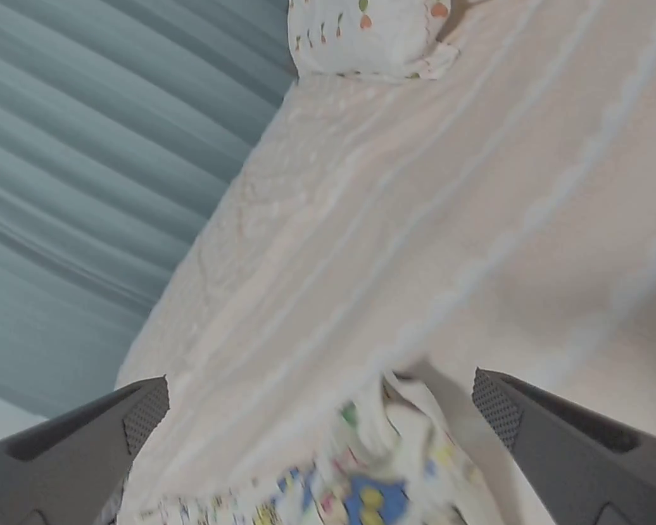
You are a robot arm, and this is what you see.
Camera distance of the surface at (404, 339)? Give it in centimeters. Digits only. 22.8
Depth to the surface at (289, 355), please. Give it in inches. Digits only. 13.3
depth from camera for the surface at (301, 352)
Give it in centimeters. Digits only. 32.6
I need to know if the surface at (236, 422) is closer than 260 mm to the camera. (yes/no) no
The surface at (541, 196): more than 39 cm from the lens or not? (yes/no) no
